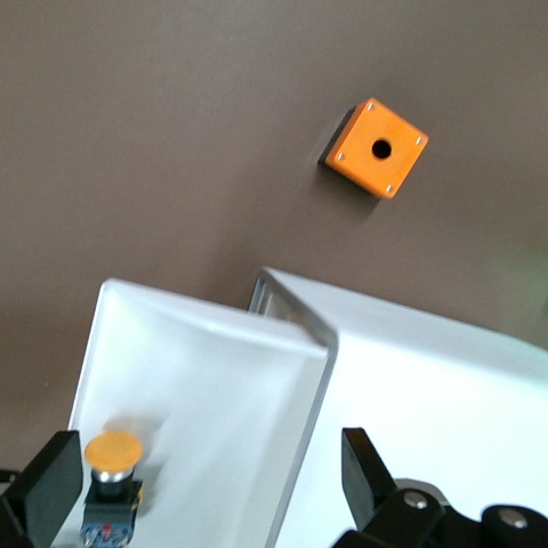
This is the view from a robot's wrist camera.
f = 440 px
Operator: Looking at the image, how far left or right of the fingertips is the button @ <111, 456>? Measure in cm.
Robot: 7.5 centimeters to the left or so.
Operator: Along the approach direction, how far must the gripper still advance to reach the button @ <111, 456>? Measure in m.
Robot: About 0.127 meters, forward only.
